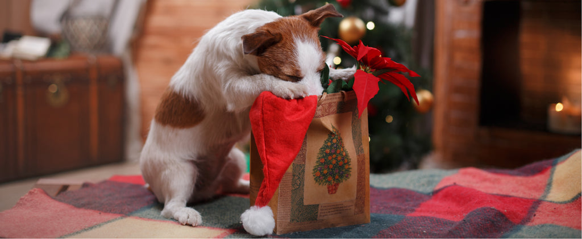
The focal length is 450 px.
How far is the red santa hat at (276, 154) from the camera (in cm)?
116.0
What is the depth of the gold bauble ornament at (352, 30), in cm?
217.6
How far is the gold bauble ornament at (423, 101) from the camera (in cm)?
245.1
